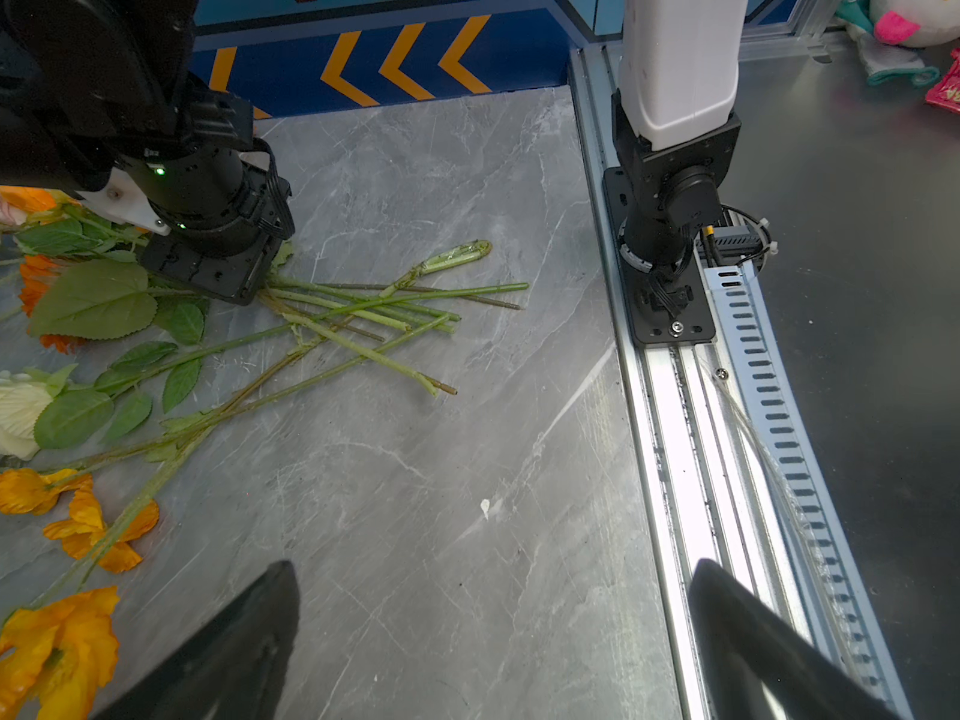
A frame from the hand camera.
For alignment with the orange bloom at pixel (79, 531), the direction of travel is left.
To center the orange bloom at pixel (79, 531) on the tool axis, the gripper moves 31 cm left and 16 cm down.
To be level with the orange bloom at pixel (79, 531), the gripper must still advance 16 cm.
